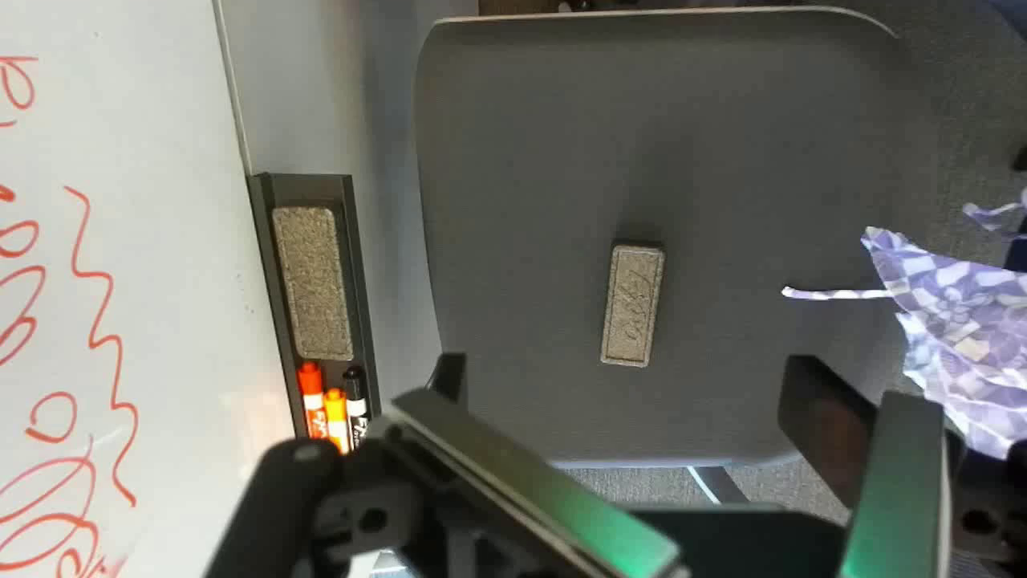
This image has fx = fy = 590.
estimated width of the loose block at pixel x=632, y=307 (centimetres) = 5.1
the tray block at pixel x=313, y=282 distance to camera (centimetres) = 46.7
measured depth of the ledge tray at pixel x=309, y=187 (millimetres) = 459
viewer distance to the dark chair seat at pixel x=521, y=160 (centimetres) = 57.5
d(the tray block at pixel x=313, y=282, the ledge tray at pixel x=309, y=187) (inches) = 2.9
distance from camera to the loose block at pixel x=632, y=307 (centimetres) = 59.1
